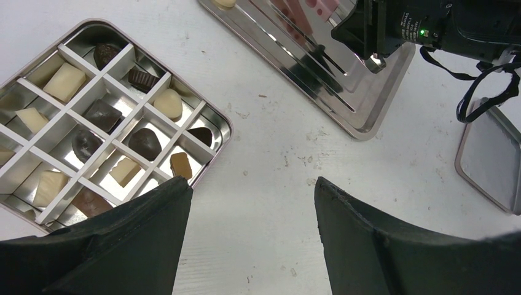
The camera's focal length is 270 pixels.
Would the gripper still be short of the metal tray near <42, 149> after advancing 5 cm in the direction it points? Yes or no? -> Yes
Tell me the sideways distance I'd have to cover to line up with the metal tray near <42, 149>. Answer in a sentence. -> The side-to-side move that centers the gripper on the metal tray near <42, 149> is 19.4 cm left.
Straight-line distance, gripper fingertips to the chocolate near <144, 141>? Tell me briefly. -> Distance from the fingertips to the chocolate near <144, 141>: 17.2 cm.
